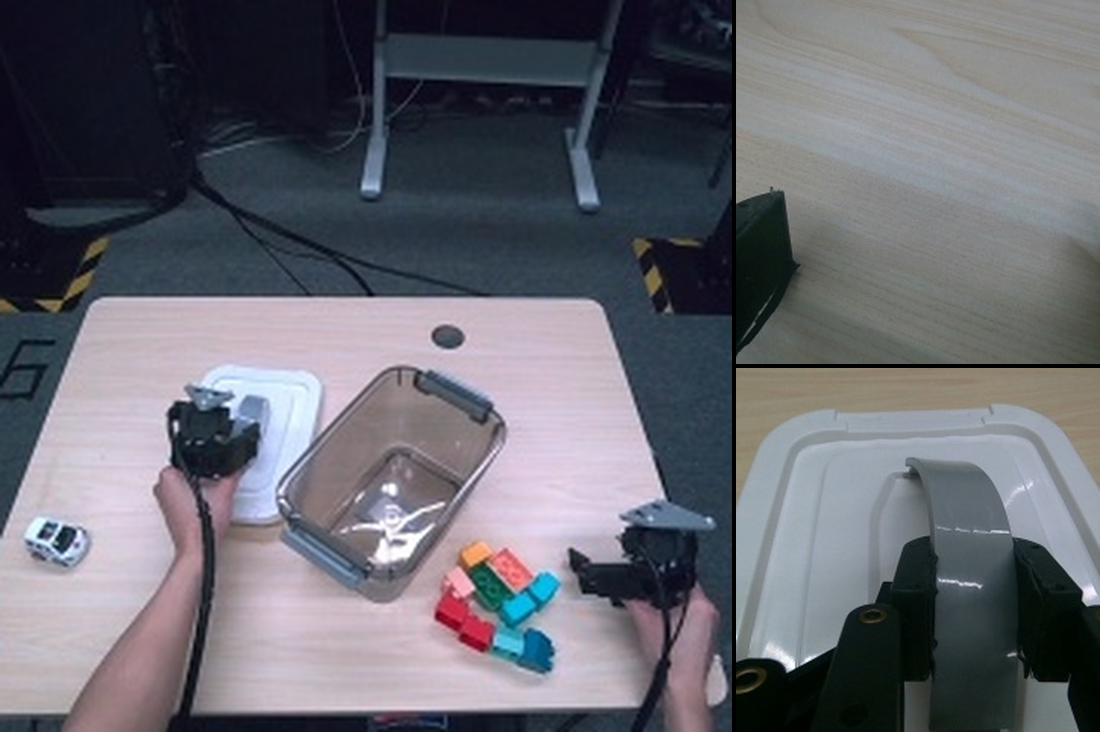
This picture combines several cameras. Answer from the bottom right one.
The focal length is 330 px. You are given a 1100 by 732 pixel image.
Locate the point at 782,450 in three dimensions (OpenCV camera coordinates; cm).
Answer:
(-7.1, -5.2, 17.9)

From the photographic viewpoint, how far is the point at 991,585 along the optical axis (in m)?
0.085

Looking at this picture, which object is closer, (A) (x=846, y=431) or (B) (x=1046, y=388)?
(A) (x=846, y=431)

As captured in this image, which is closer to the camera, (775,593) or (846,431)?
(775,593)

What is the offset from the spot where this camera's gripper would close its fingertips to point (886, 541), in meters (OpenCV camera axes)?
(-0.032, -0.011, 0.038)

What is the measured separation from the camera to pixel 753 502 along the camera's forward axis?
6.36 inches

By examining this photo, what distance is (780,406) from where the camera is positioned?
21.6 centimetres

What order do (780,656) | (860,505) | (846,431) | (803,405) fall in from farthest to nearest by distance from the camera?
(803,405)
(846,431)
(860,505)
(780,656)

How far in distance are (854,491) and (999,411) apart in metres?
0.105

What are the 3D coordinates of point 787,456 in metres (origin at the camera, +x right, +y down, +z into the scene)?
(-0.068, -0.049, 0.177)

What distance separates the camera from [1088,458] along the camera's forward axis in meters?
0.196

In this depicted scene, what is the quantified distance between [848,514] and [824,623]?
0.178 feet

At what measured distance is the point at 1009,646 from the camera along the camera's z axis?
83 millimetres

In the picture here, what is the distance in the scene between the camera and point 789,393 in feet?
0.734

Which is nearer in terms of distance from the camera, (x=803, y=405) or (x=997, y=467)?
(x=997, y=467)

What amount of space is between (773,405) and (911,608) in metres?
0.198

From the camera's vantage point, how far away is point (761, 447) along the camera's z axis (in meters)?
0.182

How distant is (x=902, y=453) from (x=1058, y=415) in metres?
0.116

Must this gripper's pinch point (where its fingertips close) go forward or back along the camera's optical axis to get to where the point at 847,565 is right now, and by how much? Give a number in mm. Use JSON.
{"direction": "forward", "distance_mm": 31}

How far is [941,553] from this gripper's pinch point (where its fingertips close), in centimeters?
2.9

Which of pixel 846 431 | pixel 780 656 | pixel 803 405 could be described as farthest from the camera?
pixel 803 405

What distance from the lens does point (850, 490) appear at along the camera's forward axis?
169 millimetres

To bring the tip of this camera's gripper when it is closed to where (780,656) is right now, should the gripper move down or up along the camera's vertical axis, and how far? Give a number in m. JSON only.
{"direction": "down", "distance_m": 0.032}

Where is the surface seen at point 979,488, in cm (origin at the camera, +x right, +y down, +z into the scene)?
(1.9, -1.9, 10.1)

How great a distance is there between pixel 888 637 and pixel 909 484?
0.390 feet

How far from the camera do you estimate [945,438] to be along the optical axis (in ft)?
0.637

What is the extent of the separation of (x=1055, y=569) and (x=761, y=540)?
0.123 m
